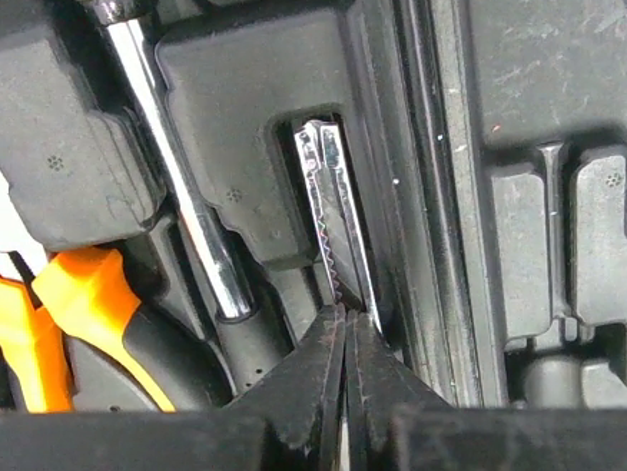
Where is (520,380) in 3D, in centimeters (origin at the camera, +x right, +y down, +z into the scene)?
(6.4, 4.5, 16.8)

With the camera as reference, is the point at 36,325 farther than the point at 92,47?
Yes

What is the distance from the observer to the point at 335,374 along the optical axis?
0.334 ft

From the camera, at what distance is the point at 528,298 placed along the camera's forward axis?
143mm

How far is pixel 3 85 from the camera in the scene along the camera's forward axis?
119 mm

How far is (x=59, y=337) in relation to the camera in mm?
160

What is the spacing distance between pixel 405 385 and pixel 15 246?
10.4 centimetres

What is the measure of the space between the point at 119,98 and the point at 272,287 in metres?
0.064

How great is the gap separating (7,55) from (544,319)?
0.139 meters

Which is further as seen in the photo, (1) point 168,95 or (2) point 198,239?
(2) point 198,239

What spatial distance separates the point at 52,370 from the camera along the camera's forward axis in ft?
0.531

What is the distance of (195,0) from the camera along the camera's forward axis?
12.8 centimetres

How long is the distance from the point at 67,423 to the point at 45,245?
11.4 cm

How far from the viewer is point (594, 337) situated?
169 millimetres

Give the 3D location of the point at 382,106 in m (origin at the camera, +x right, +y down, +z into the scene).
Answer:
(0.014, -0.026, 0.113)

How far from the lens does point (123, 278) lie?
0.504 ft

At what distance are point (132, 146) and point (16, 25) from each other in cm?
3.1

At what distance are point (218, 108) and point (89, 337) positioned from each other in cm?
7.2

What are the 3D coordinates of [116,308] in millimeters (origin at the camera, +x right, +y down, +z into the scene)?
(-51, 19, 149)

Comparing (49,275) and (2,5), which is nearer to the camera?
(2,5)

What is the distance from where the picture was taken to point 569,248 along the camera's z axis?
0.450 ft
